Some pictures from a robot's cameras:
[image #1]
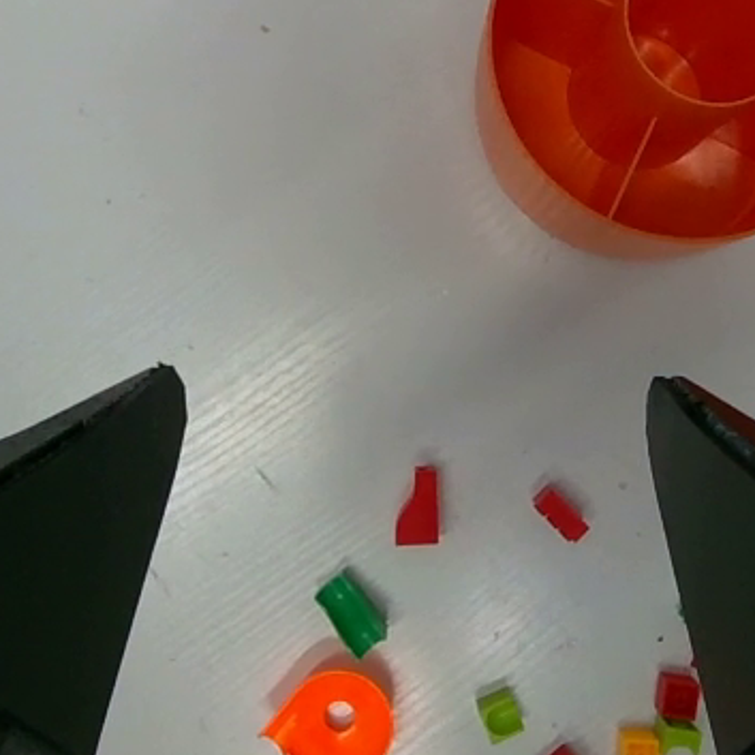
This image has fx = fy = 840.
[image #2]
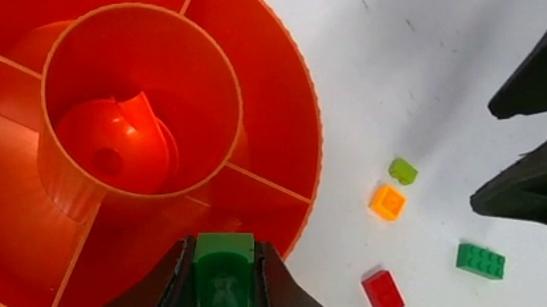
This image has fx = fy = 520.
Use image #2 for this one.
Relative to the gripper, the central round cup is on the left.
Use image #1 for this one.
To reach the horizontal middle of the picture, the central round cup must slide left.
